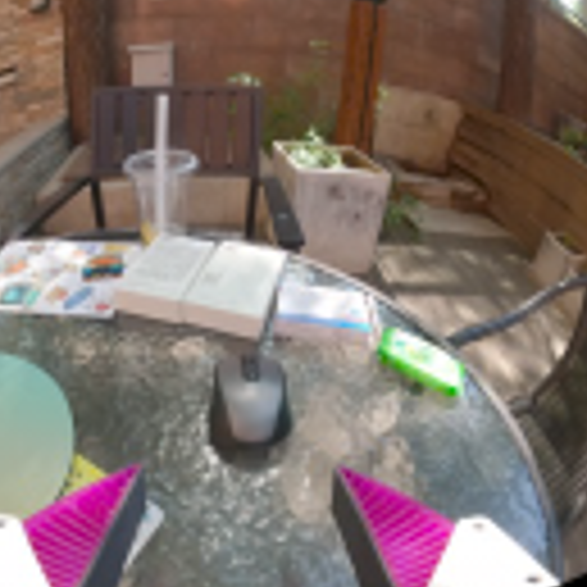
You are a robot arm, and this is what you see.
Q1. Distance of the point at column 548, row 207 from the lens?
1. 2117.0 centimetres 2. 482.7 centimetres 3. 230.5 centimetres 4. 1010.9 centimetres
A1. 3.

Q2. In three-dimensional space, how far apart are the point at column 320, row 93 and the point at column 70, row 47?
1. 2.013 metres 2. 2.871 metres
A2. 1.

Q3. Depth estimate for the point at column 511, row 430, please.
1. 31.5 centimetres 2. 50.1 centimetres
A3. 1.

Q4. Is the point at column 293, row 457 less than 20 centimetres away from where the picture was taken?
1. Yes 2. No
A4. 2.

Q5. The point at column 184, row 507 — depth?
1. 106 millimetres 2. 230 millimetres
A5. 2.

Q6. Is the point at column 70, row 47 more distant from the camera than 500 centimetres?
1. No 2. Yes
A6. 1.

